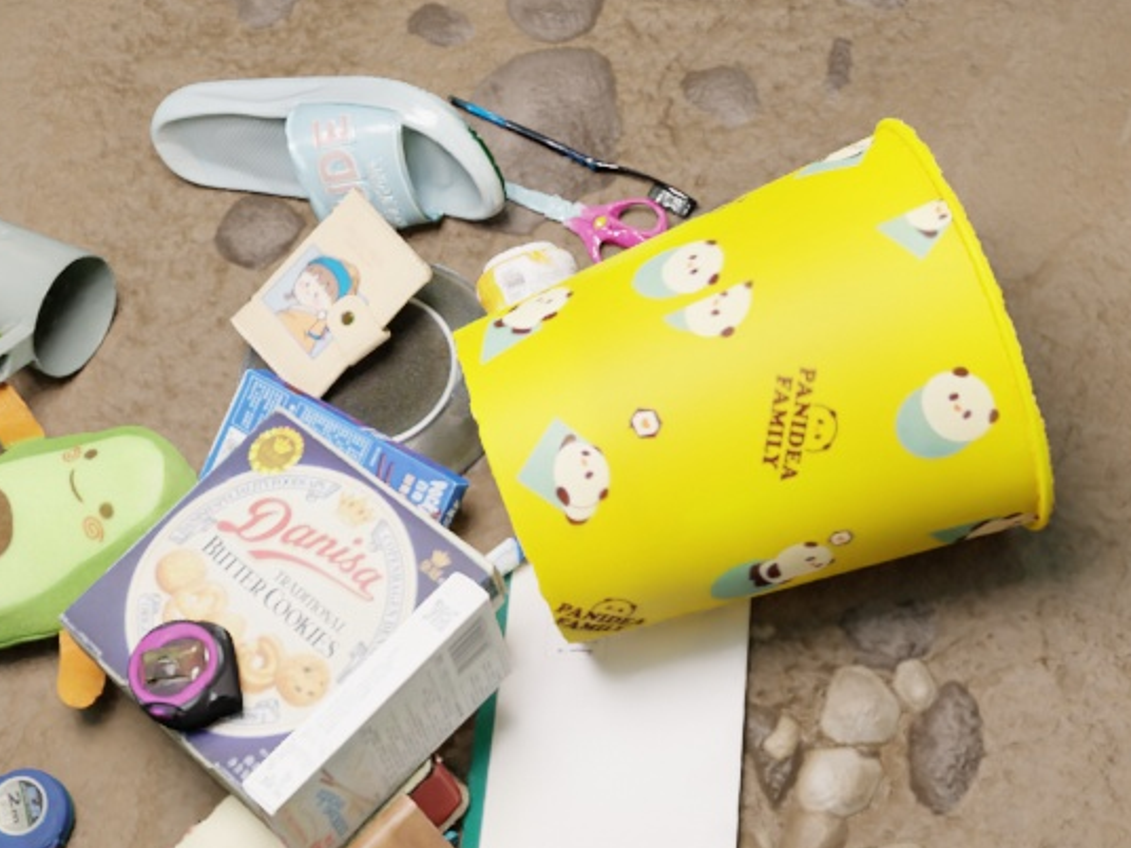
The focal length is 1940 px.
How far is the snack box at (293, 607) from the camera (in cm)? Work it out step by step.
Edges: (177, 500), (438, 749)
Actual size: about 19.9 cm
Apparent size = sqrt((438 - 177)^2 + (749 - 500)^2) = 361 px
Distance = focal length * actual size / apparent size = 1940 * 19.9 / 361 = 106.9 cm
